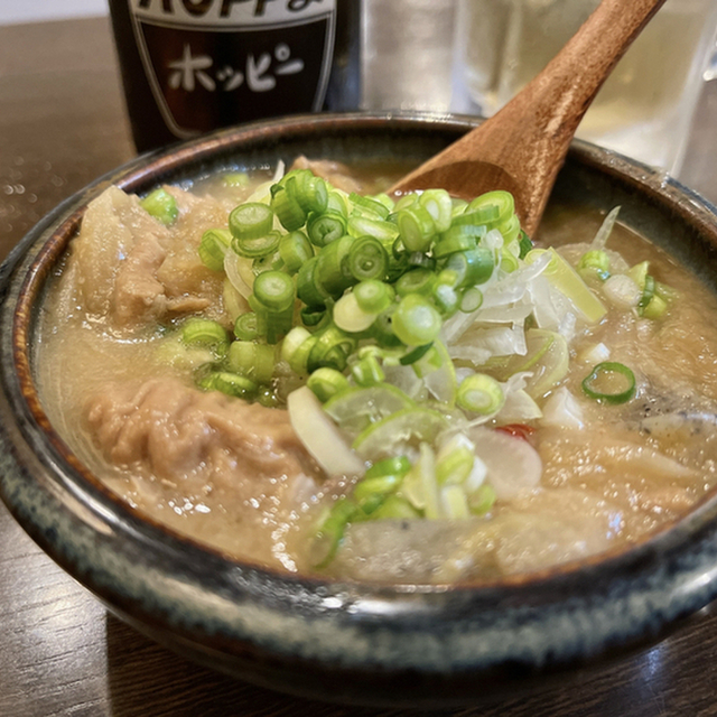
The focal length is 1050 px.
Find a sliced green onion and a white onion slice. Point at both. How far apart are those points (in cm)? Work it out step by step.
Sliced green onion: pixel (399, 433), depth ≈ 19.4 cm
White onion slice: pixel (322, 435), depth ≈ 19.5 cm
Difference across the image ≈ 1.4 cm
Depth difference = 19.5 − 19.4 = 0.1 cm
Straight-line distance = √(difference across the image² + depth difference²) = √(1.4² + 0.1²) = 1.4 cm
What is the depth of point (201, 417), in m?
0.200
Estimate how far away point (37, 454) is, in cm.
17.6
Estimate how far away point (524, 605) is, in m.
0.156
